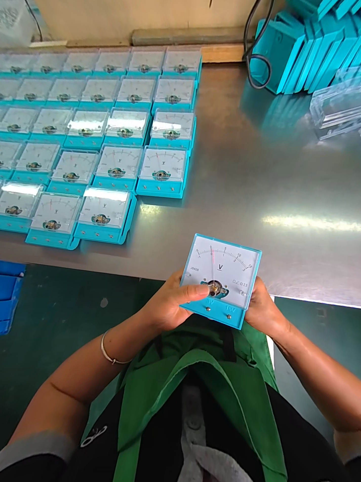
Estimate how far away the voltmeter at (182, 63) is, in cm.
47.6
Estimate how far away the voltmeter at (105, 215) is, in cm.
35.8
